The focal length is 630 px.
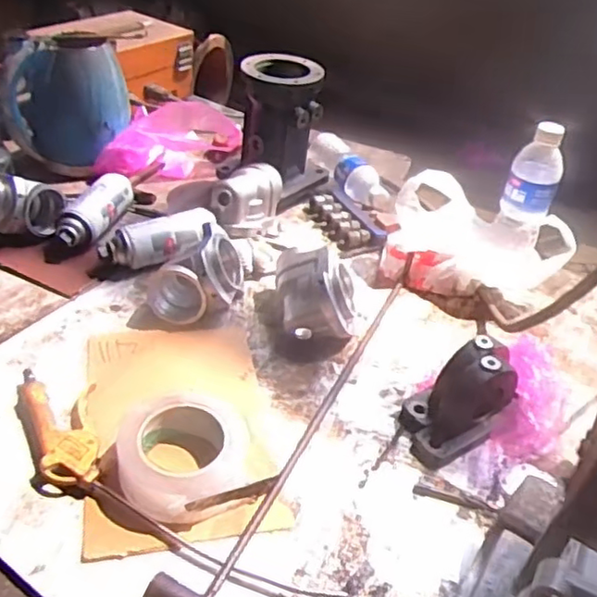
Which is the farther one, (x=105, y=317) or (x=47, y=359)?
(x=105, y=317)

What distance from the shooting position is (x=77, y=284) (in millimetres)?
820

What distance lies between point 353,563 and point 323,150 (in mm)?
753

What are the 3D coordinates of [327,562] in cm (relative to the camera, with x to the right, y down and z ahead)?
(2.4, 22.9, 56.8)

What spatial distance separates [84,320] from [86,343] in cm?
4.7

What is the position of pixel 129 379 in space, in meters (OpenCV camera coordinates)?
(-0.185, 0.088, 0.692)

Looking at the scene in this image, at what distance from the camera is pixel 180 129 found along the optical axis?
3.564 ft

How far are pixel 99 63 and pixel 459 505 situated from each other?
81.8 cm

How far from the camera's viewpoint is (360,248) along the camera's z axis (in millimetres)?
956

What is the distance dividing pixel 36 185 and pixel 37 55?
251 millimetres

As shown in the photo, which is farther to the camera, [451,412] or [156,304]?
[156,304]

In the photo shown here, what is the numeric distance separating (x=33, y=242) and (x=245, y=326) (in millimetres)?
346

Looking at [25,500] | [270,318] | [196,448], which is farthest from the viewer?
[270,318]

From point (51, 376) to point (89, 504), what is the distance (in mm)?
157

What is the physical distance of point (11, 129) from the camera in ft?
3.207

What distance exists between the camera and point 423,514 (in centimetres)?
61.7

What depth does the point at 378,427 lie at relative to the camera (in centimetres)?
69.4

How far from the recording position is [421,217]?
89.3 centimetres

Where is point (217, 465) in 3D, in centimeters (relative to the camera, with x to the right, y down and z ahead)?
(-7.3, 15.0, 58.0)

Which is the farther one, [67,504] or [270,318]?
[270,318]

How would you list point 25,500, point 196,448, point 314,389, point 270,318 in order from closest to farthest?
point 25,500, point 196,448, point 314,389, point 270,318

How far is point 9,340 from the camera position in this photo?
0.726m

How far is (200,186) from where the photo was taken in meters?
1.065
